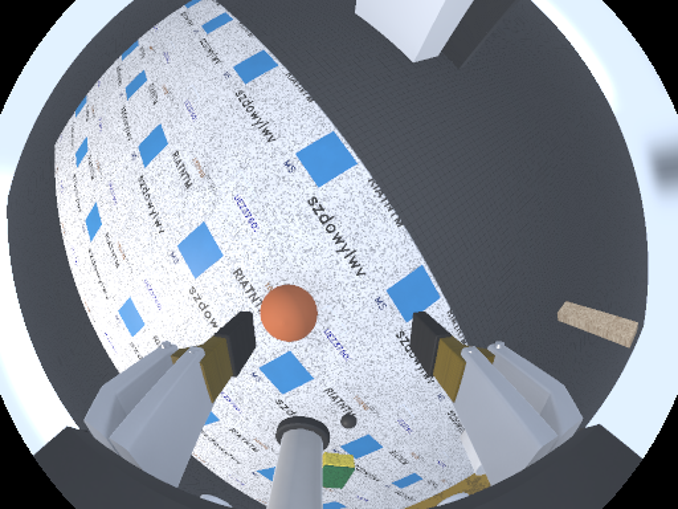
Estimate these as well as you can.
- How far away does the sponge @ (337,469) sit from the point where this was shot? Roughly is fine.
- about 11 inches
- How far away does point (311,256) sit from the point where this was shot? Roughly is fine.
- about 11 inches
- How far away does the ball @ (289,313) sit from the point where this was shot? Roughly is fine.
- about 9 inches
- How far away does point (213,240) sit from the point where this was shot? Roughly is fine.
- about 11 inches
